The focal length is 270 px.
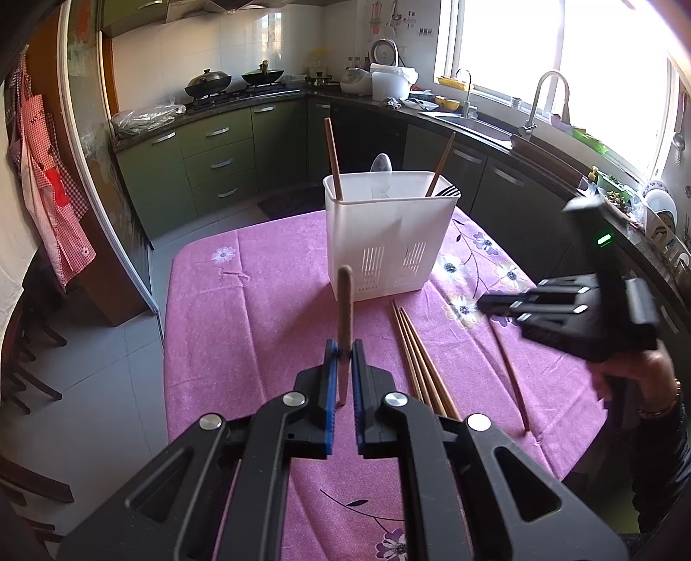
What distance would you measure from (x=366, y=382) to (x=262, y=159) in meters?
1.841

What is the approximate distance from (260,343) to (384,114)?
1.178m

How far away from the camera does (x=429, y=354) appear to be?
12.06 inches

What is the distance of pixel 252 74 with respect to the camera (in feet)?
4.300

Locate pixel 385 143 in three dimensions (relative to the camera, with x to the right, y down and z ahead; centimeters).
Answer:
(21.0, -68.0, 115.9)

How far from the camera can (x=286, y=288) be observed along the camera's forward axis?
14.69 inches

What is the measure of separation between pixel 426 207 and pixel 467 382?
20.9cm

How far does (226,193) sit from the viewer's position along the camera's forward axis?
5.338ft

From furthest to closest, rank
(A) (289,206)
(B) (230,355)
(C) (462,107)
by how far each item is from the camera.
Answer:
(A) (289,206), (C) (462,107), (B) (230,355)

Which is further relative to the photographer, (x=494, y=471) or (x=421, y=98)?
(x=421, y=98)

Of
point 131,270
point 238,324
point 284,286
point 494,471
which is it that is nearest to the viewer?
point 494,471

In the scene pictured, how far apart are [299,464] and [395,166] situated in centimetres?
125.5

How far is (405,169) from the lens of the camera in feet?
3.730

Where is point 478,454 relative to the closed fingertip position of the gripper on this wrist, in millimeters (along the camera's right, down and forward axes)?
(35, 9, -80)

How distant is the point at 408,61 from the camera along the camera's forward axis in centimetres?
126.0

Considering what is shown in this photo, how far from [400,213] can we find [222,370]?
268mm

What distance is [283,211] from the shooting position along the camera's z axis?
1776 mm

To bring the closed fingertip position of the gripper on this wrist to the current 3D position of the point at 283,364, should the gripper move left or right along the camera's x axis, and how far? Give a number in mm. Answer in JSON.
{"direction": "left", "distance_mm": 68}

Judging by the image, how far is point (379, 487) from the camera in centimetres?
20.2

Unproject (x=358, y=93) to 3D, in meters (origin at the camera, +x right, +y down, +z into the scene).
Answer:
(0.096, -1.109, 1.263)

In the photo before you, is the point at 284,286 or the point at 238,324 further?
the point at 284,286

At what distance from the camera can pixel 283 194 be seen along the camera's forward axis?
1905 millimetres

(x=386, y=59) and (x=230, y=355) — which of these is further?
(x=386, y=59)

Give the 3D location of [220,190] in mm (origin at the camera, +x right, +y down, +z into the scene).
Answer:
(-823, -627, 1585)

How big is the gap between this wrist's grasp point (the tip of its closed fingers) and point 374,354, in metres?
0.188

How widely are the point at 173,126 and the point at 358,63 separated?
1.354m

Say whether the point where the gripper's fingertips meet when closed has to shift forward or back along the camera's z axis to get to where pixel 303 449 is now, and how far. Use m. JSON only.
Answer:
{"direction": "back", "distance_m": 0.064}
